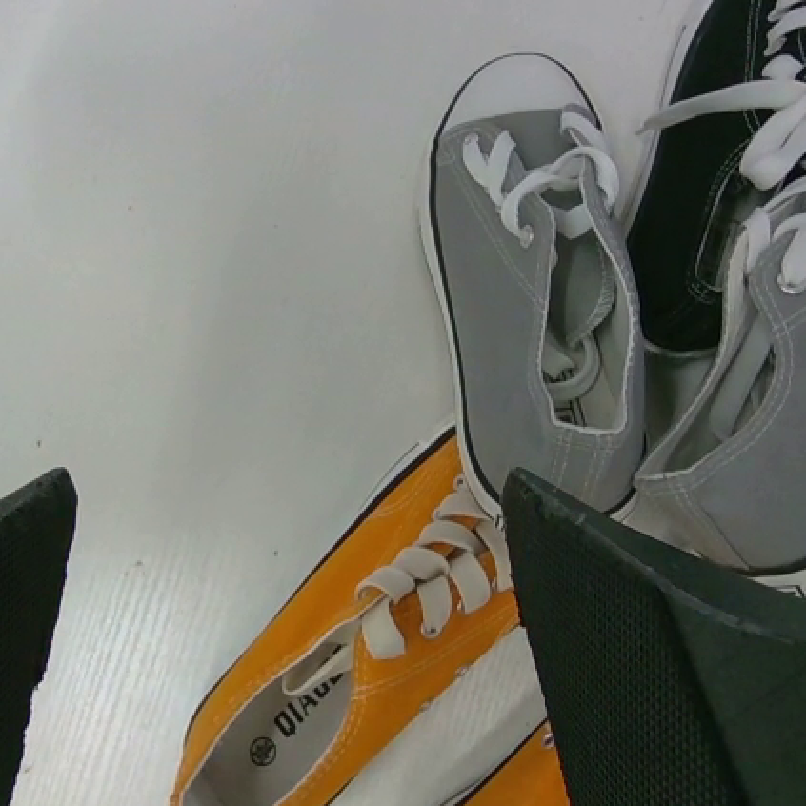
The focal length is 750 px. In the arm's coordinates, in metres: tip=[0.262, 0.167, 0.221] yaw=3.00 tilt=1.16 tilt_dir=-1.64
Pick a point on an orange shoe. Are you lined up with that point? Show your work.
Orange shoe: at (370, 639)
Where the gripper would land, going straight down: (350, 548)
Offset right in the picture ≈ 0.009 m
Offset up in the picture ≈ -0.035 m
Picture right, in the arm's axes = (cos(yaw), sin(yaw)) = (cos(3.00), sin(3.00)) = (-0.990, 0.141)
Picture up, in the arm's axes = (-sin(yaw), cos(yaw)) = (-0.141, -0.990)
Move = offset right × picture right + offset up × picture up = 0.009 × (-0.990, 0.141) + (-0.035) × (-0.141, -0.990) = (-0.004, 0.036) m
Target = tip + move = (0.262, 0.167) + (-0.004, 0.036) = (0.258, 0.203) m
Length of the move = √((-0.004)² + 0.036²) = 0.036 m
Lined up (within 0.02 m)? 0.036 ≥ 0.02, so no
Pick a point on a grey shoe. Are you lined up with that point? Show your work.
Grey shoe: at (523, 242)
Where the gripper would land, going straight down: (350, 548)
Offset right in the picture ≈ 0.074 m
Offset up in the picture ≈ 0.111 m
Picture right, in the arm's axes = (cos(yaw), sin(yaw)) = (cos(3.00), sin(3.00)) = (-0.990, 0.141)
Picture up, in the arm's axes = (-sin(yaw), cos(yaw)) = (-0.141, -0.990)
Move = offset right × picture right + offset up × picture up = 0.074 × (-0.990, 0.141) + 0.111 × (-0.141, -0.990) = (-0.089, -0.099) m
Target = tip + move = (0.262, 0.167) + (-0.089, -0.099) = (0.173, 0.068) m
Length of the move = √((-0.089)² + (-0.099)²) = 0.133 m
Lined up (within 0.02 m)? 0.133 ≥ 0.02, so no
